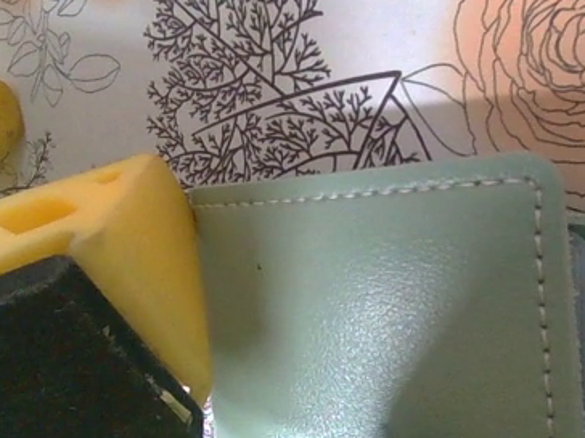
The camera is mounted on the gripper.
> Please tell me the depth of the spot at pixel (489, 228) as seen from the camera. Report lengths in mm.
That's 70 millimeters.
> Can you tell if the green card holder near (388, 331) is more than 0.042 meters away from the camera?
Yep.
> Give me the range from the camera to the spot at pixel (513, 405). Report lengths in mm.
The depth is 72 millimeters.
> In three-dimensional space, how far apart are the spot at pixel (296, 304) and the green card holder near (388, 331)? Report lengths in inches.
About 0.6 inches apart.
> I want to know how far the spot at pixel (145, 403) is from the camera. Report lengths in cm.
The spot at pixel (145, 403) sits about 8.3 centimeters away.
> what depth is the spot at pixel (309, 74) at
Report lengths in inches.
I'd estimate 4.2 inches.
